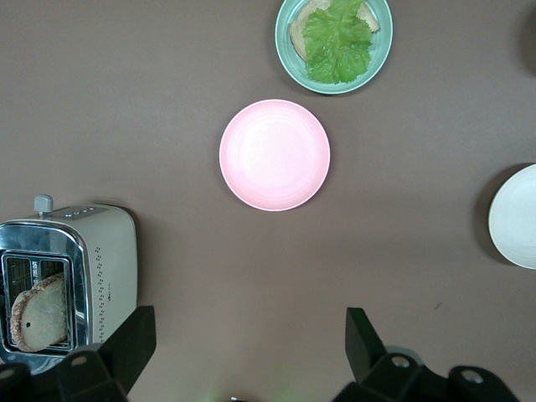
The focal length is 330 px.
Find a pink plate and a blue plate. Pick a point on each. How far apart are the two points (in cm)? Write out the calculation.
Pink plate: at (274, 146), depth ≈ 60.0 cm
Blue plate: at (293, 63), depth ≈ 56.6 cm
Difference in the image plane ≈ 14.5 cm
Depth difference = 60.0 − 56.6 = 3.4 cm
Total distance = √(difference in the image plane² + depth difference²) = √(14.5² + 3.4²) = 14.9 cm
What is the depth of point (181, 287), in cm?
65.4
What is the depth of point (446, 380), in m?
0.10
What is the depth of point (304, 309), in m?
0.65
